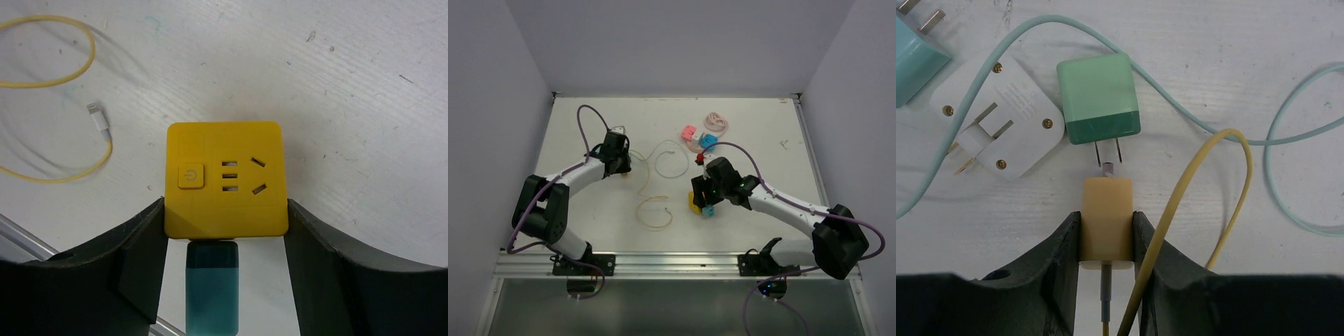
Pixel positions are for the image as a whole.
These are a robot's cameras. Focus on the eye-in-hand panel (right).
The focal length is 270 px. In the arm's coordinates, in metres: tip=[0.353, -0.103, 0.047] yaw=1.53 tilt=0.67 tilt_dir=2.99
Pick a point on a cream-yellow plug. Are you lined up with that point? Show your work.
Cream-yellow plug: pixel (1106, 199)
Spot straight below the gripper: (1109, 215)
Error right in the picture: about -0.003 m
Error up in the picture: about 0.013 m
Picture right, in the arm's axes = (cos(yaw), sin(yaw)) = (cos(1.53), sin(1.53)) = (0.041, 0.999)
Picture up, in the arm's axes = (-sin(yaw), cos(yaw)) = (-0.999, 0.041)
Move = error right * picture right + error up * picture up = -0.003 * (0.041, 0.999) + 0.013 * (-0.999, 0.041) = (-0.013, -0.002) m
Goal = tip + move = (0.353, -0.103) + (-0.013, -0.002) = (0.340, -0.105) m
Distance to move = sqrt((-0.013)^2 + (-0.002)^2) = 0.013 m
Lined up (within 0.02 m)? 0.013 < 0.02, so yes
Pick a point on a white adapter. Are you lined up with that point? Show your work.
White adapter: pixel (1001, 119)
Spot straight below the gripper: (1109, 215)
Error right in the picture: about -0.060 m
Error up in the picture: about 0.051 m
Picture right, in the arm's axes = (cos(yaw), sin(yaw)) = (cos(1.53), sin(1.53)) = (0.041, 0.999)
Picture up, in the arm's axes = (-sin(yaw), cos(yaw)) = (-0.999, 0.041)
Move = error right * picture right + error up * picture up = -0.060 * (0.041, 0.999) + 0.051 * (-0.999, 0.041) = (-0.053, -0.058) m
Goal = tip + move = (0.353, -0.103) + (-0.053, -0.058) = (0.300, -0.161) m
Distance to move = sqrt((-0.053)^2 + (-0.058)^2) = 0.079 m
Lined up (within 0.02 m)? 0.079 >= 0.02, so no
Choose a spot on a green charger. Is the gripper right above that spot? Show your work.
Green charger: pixel (1099, 98)
Spot straight below the gripper: (1109, 215)
Error right in the picture: about -0.006 m
Error up in the picture: about 0.062 m
Picture right, in the arm's axes = (cos(yaw), sin(yaw)) = (cos(1.53), sin(1.53)) = (0.041, 0.999)
Picture up, in the arm's axes = (-sin(yaw), cos(yaw)) = (-0.999, 0.041)
Move = error right * picture right + error up * picture up = -0.006 * (0.041, 0.999) + 0.062 * (-0.999, 0.041) = (-0.062, -0.003) m
Goal = tip + move = (0.353, -0.103) + (-0.062, -0.003) = (0.291, -0.106) m
Distance to move = sqrt((-0.062)^2 + (-0.003)^2) = 0.062 m
Lined up (within 0.02 m)? 0.062 >= 0.02, so no
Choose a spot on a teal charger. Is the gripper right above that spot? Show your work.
Teal charger: pixel (913, 55)
Spot straight below the gripper: (1109, 215)
Error right in the picture: about -0.097 m
Error up in the picture: about 0.081 m
Picture right, in the arm's axes = (cos(yaw), sin(yaw)) = (cos(1.53), sin(1.53)) = (0.041, 0.999)
Picture up, in the arm's axes = (-sin(yaw), cos(yaw)) = (-0.999, 0.041)
Move = error right * picture right + error up * picture up = -0.097 * (0.041, 0.999) + 0.081 * (-0.999, 0.041) = (-0.085, -0.094) m
Goal = tip + move = (0.353, -0.103) + (-0.085, -0.094) = (0.268, -0.197) m
Distance to move = sqrt((-0.085)^2 + (-0.094)^2) = 0.127 m
Lined up (within 0.02 m)? 0.127 >= 0.02, so no
